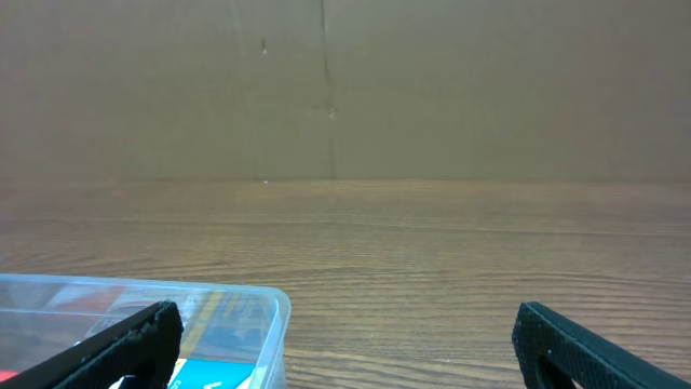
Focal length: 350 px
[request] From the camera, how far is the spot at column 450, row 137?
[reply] 59.0 centimetres
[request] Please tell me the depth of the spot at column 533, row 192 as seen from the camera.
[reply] 56.1 centimetres
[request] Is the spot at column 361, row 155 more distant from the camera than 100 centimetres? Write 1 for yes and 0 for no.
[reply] 0
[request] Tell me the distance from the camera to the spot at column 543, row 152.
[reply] 58.3 centimetres
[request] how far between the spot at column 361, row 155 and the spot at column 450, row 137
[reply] 15.5 centimetres
